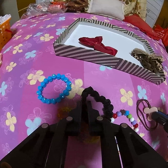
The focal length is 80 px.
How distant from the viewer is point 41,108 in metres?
0.122

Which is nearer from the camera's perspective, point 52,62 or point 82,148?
point 82,148

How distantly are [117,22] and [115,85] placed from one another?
0.484 m

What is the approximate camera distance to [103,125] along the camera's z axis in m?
0.065

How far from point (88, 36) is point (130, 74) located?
0.588 ft

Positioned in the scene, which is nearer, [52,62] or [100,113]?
[100,113]

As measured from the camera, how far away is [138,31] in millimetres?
414

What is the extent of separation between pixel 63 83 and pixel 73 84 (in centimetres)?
1.8

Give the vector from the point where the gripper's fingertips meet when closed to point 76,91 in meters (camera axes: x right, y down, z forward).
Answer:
(-0.011, -0.021, 0.014)

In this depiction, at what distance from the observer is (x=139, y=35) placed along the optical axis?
358 mm

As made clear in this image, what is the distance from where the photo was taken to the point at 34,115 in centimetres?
11.4

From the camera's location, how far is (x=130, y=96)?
0.150 meters

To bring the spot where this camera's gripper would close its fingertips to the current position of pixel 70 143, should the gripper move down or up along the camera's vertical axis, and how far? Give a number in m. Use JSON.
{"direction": "down", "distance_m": 0.060}

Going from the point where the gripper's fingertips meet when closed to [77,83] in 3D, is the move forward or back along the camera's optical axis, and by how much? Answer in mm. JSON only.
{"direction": "forward", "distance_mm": 22}

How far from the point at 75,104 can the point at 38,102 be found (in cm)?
6.9

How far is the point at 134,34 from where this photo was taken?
250 mm

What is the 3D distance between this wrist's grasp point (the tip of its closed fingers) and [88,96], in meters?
0.019

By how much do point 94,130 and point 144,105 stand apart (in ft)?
0.510

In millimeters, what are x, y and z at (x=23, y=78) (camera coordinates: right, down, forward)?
(-137, -14, 145)

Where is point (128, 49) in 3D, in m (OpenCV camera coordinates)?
(0.159, -0.122, 0.231)

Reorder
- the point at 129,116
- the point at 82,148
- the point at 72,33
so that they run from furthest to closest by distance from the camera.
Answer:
the point at 72,33, the point at 129,116, the point at 82,148

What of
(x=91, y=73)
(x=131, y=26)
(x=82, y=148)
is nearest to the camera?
(x=82, y=148)

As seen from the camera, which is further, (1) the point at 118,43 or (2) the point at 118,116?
(1) the point at 118,43

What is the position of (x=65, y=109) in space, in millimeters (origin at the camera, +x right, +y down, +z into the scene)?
(-30, 42, 124)

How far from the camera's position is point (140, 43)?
27.4cm

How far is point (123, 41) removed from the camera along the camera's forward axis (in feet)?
0.831

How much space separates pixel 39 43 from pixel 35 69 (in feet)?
0.362
